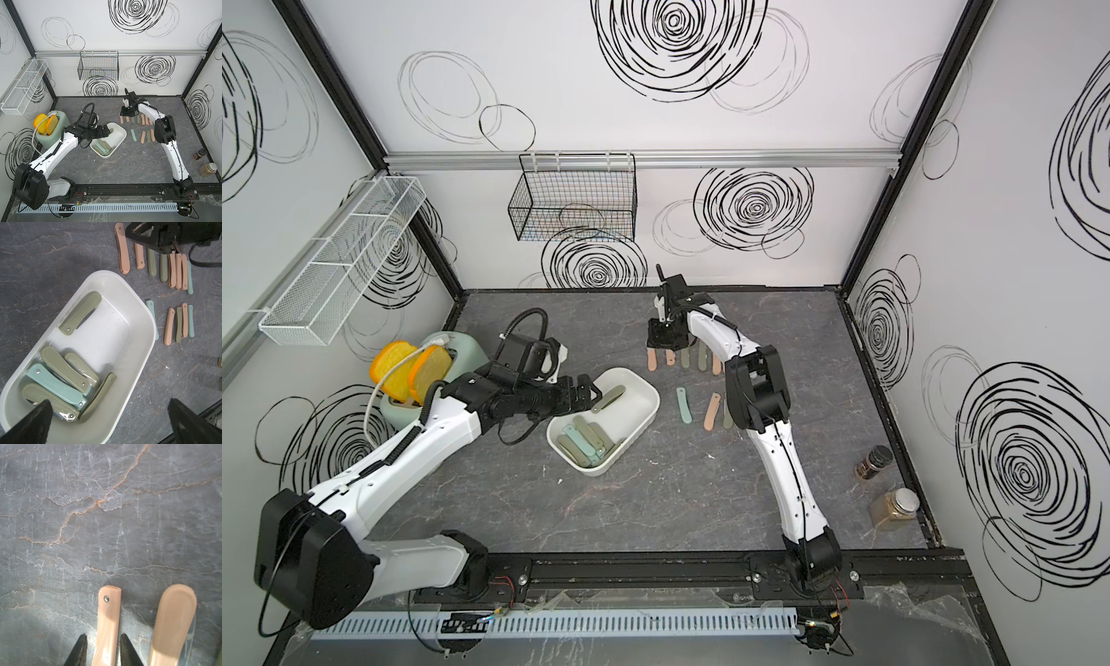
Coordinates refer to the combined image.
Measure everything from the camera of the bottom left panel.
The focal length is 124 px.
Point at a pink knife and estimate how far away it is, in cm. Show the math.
Pixel: (109, 617)
Endpoints: (97, 625), (118, 627)
Span in the image = sqrt((118 - 97)^2 + (627 - 625)^2) = 21 px
Real span: about 2.0 cm
Distance from the camera = focal length * real span / span in the image = 124 * 2.0 / 21 = 11.8 cm
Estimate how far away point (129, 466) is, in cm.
11.8
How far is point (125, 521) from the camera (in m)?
0.119
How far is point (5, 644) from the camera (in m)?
0.195
